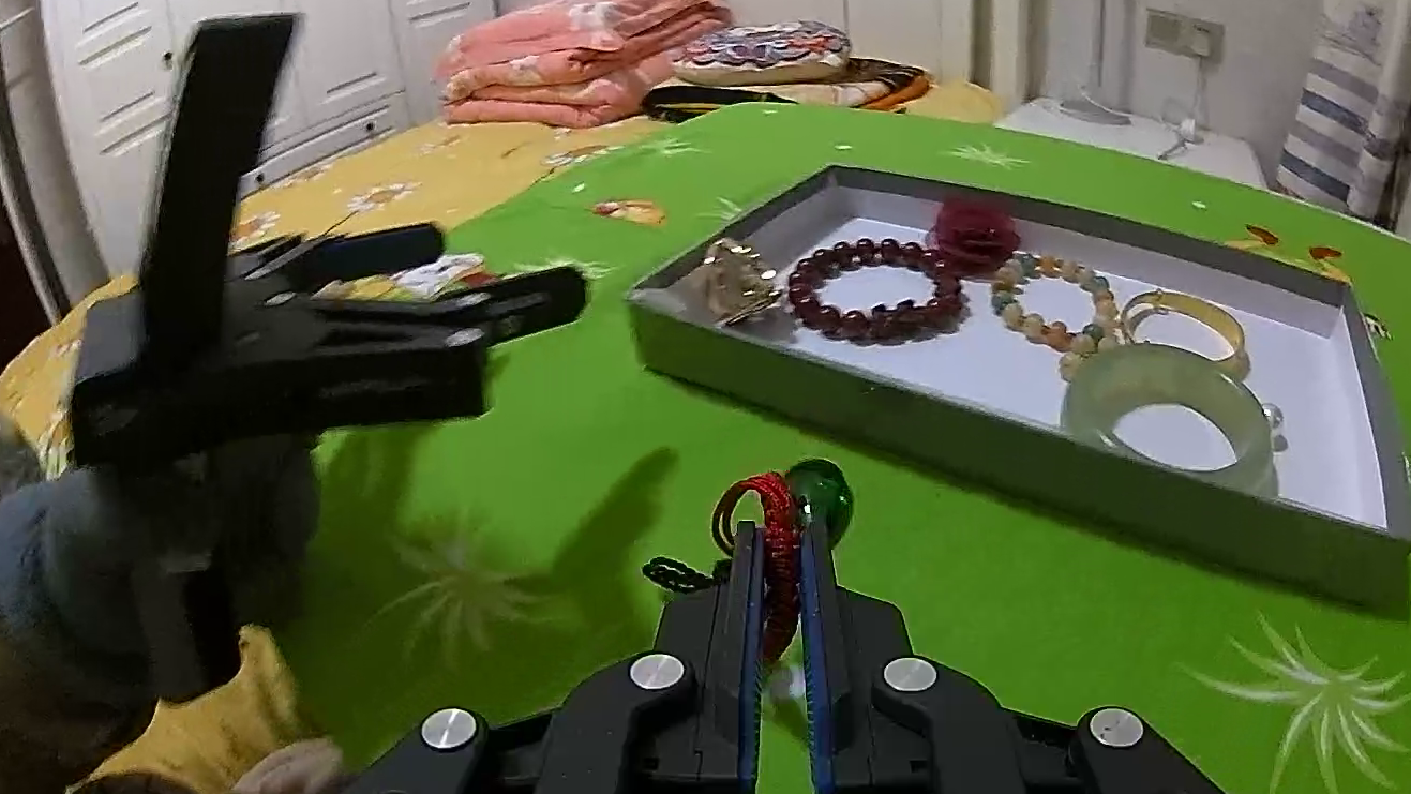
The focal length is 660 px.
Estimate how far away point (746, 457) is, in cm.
22.3
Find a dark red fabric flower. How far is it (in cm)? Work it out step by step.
Location: (977, 238)
Endpoints: (935, 221), (1011, 255)
Size in the image = sqrt((1011 - 935)^2 + (255 - 221)^2) = 83 px
Physical size: about 4.0 cm
Distance = focal length * physical size / size in the image = 660 * 4.0 / 83 = 31.8 cm
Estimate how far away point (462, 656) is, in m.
0.164
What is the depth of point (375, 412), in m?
0.137
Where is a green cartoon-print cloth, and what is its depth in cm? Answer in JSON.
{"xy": [478, 557], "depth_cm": 19.4}
